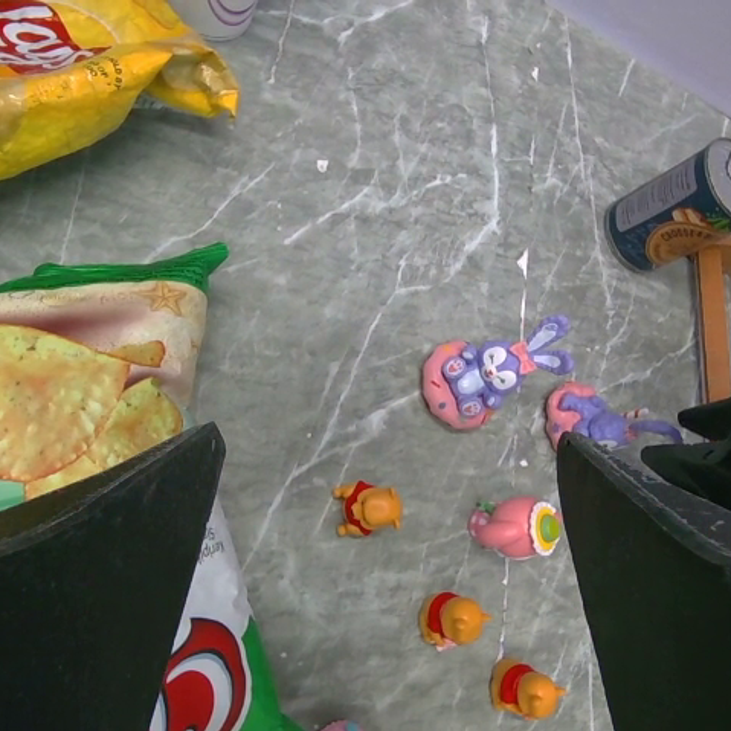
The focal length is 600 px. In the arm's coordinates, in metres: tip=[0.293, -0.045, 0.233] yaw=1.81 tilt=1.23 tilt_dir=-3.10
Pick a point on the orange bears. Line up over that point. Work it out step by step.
Orange bears: at (368, 508)
Spot straight below the gripper: (213, 500)
Gap right in the picture ~ 0.076 m
Gap up in the picture ~ -0.003 m
Picture right, in the arm's axes = (cos(yaw), sin(yaw)) = (cos(1.81), sin(1.81)) = (-0.237, 0.972)
Picture up, in the arm's axes = (-sin(yaw), cos(yaw)) = (-0.972, -0.237)
Move = gap right * picture right + gap up * picture up = 0.076 * (-0.237, 0.972) + (-0.003) * (-0.972, -0.237) = (-0.015, 0.075) m
Goal = tip + move = (0.293, -0.045) + (-0.015, 0.075) = (0.278, 0.030) m
Distance to move = sqrt((-0.015)**2 + 0.075**2) = 0.076 m
Lined up before the move (within 0.02 m)? 0.076 >= 0.02, so no
